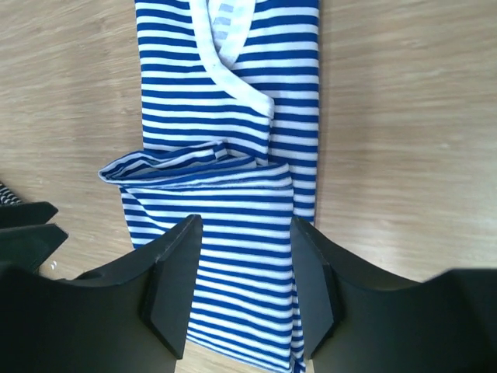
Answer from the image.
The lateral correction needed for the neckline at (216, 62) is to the left.
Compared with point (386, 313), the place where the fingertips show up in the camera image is higher.
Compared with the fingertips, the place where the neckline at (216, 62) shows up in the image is higher.
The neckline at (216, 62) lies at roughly 20.8 cm from the camera.
